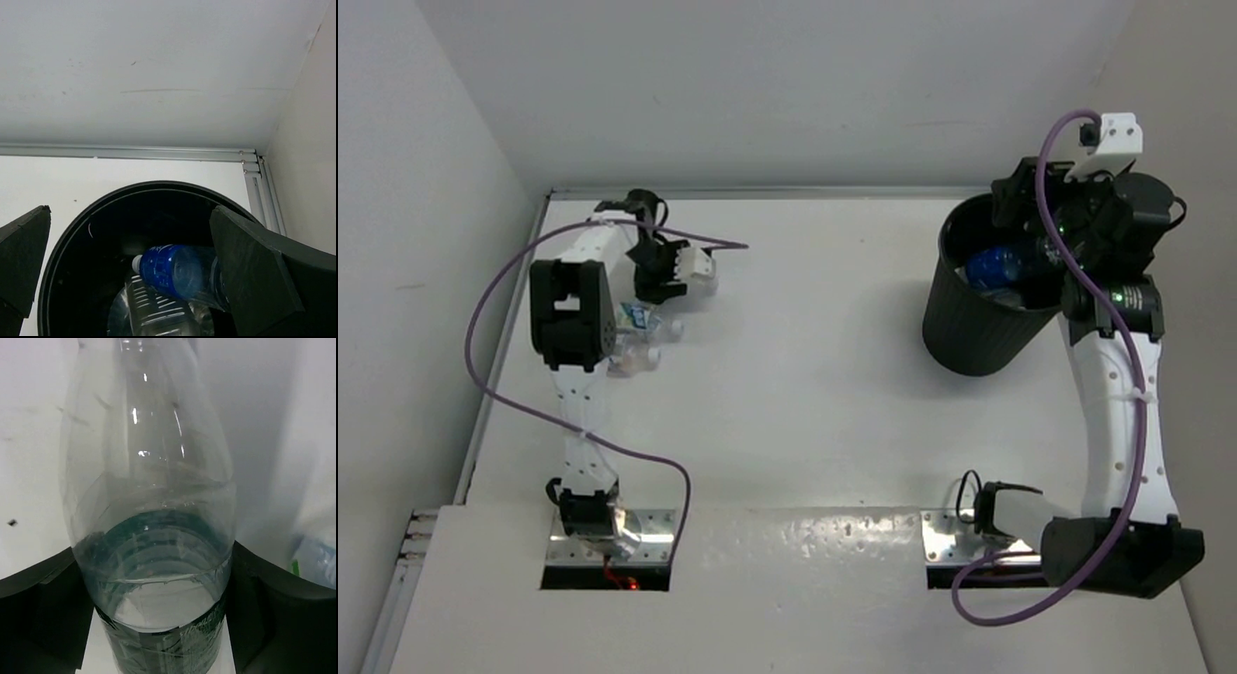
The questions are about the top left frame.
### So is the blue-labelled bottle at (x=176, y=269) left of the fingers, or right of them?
Right!

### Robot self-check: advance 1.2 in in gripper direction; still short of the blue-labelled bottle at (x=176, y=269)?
Yes.

